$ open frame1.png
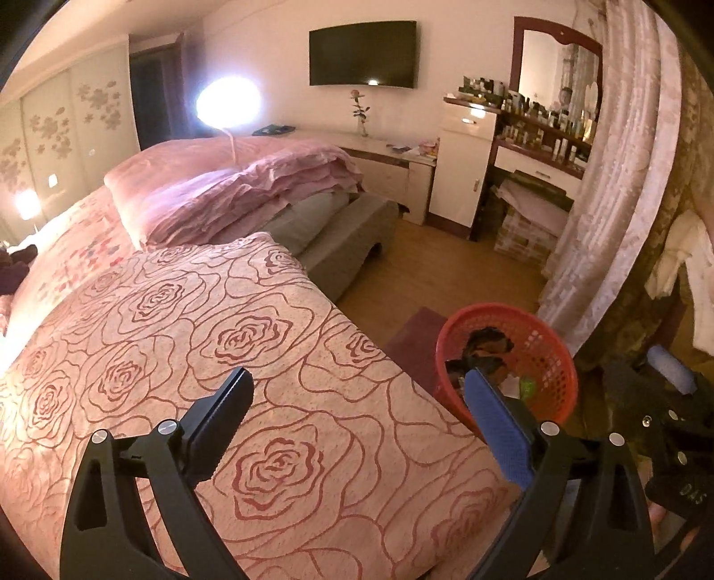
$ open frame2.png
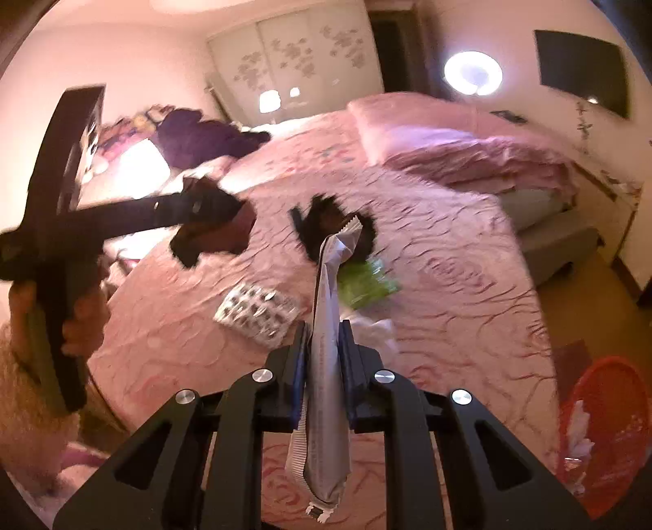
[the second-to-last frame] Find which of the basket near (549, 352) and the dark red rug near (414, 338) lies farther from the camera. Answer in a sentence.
Seen from the camera, of the basket near (549, 352) and the dark red rug near (414, 338) the further one is the dark red rug.
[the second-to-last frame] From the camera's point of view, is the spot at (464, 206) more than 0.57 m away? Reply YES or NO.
YES
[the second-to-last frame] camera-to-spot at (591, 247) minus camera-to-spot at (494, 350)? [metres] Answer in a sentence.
The spot at (591, 247) is farther from the camera than the spot at (494, 350) by 0.208 m.
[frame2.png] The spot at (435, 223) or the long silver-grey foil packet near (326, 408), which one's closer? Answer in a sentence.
Between the spot at (435, 223) and the long silver-grey foil packet near (326, 408), the nearer to the camera turns out to be the long silver-grey foil packet near (326, 408).
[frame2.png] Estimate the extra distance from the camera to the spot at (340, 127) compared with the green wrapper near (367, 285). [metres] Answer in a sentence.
The distance from the camera to the spot at (340, 127) minus the distance to the green wrapper near (367, 285) comes out to 1.160 m.
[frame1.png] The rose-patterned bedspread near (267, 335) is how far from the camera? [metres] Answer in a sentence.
From where the picture was taken, the rose-patterned bedspread near (267, 335) is about 0.259 m away.
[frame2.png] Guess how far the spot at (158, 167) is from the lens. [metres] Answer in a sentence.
The estimated depth of the spot at (158, 167) from the camera is 0.748 m.
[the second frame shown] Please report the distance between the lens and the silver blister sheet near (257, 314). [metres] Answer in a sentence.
In camera coordinates, the silver blister sheet near (257, 314) has a depth of 0.238 m.
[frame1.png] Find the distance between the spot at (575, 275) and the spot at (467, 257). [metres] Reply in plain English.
Straight-line distance, the spot at (575, 275) to the spot at (467, 257): 0.763 m.
